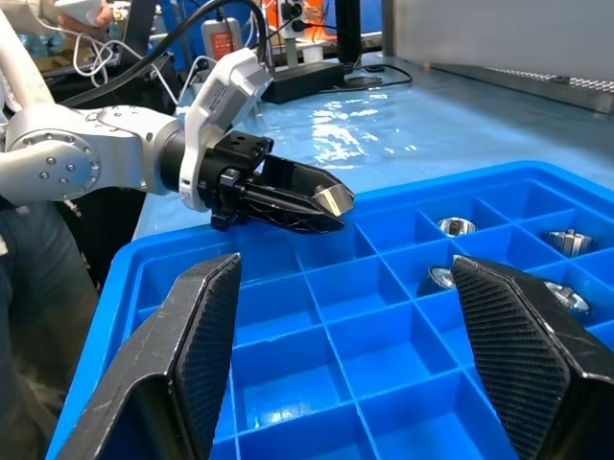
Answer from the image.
Q: Depth reading at the surface at (512, 406)?
A: Approximately 7.3 cm
Q: How much distance separates the camera from the surface at (345, 54)?
A: Approximately 106.3 cm
Q: the depth at the surface at (297, 390)?
A: Approximately 20.0 cm
Q: Measure the surface at (271, 305) to the surface at (181, 136), straight line.
A: Approximately 13.9 cm
Q: What's the camera depth reading for the surface at (59, 189)?
A: Approximately 26.7 cm
